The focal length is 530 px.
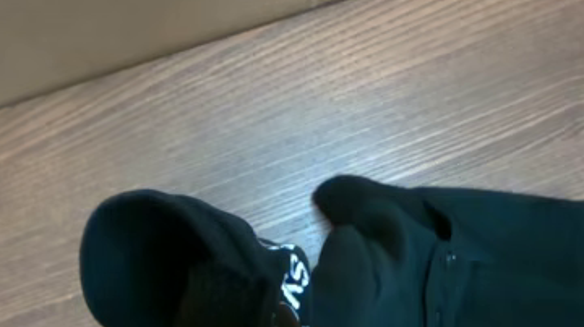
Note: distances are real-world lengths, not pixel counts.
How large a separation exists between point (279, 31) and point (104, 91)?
15.6 centimetres

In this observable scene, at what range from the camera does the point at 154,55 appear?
17.05 inches

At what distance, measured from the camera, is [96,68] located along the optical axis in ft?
1.368

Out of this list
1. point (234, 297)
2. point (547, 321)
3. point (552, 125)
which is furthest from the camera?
point (552, 125)

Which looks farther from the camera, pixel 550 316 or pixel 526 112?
pixel 526 112

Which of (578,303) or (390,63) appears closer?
(578,303)

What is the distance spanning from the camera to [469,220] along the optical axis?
0.403 meters

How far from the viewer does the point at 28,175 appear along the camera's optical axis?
40.3 centimetres

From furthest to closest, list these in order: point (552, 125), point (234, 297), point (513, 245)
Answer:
point (552, 125)
point (513, 245)
point (234, 297)

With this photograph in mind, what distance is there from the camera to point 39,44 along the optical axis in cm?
35.9

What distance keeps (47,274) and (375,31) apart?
328 mm

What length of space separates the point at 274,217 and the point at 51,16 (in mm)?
214

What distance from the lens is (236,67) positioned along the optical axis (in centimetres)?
43.7

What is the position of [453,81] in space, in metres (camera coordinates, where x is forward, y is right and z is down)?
(0.443, 0.133, -0.068)

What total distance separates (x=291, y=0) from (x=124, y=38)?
5.60 inches

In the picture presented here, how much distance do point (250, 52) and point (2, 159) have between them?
8.65 inches

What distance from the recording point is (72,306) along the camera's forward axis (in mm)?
379

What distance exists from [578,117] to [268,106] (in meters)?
0.251

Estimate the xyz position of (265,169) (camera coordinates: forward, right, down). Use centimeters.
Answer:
(41.5, -2.2, 0.4)

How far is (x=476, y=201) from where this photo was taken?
16.02 inches

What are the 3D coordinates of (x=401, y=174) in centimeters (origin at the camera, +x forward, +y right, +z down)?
(41.9, 8.4, 0.8)

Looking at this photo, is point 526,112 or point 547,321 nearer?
point 547,321

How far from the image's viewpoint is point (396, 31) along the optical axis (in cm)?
45.3
